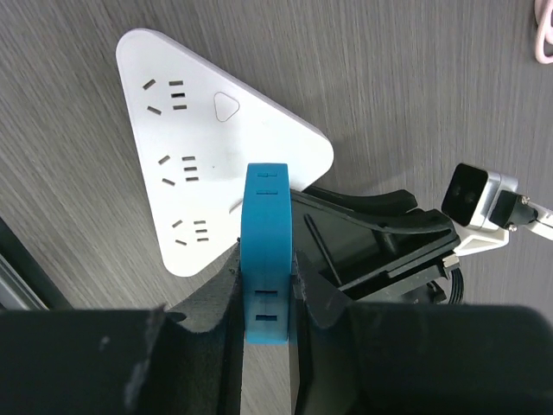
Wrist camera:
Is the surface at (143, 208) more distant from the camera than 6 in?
yep
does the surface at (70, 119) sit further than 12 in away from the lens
nope
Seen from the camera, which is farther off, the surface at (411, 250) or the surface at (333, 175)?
the surface at (333, 175)
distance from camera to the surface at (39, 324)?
about 1.3 in
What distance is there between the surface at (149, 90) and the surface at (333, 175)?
about 6.7 in
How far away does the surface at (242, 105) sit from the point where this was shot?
about 7.6 in
